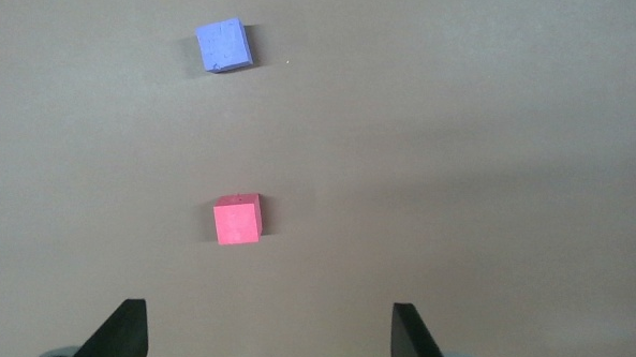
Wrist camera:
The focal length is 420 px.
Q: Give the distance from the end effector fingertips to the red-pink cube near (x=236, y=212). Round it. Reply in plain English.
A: The red-pink cube near (x=236, y=212) sits 45 centimetres from the gripper's fingertips.
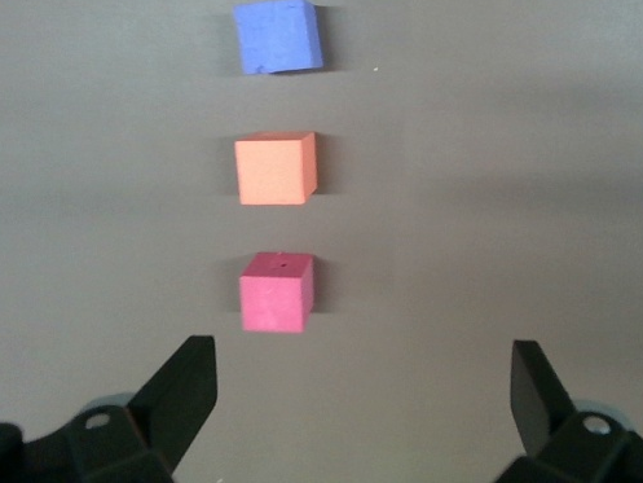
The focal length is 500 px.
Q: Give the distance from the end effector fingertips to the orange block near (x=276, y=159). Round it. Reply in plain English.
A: The orange block near (x=276, y=159) sits 31 centimetres from the gripper's fingertips.
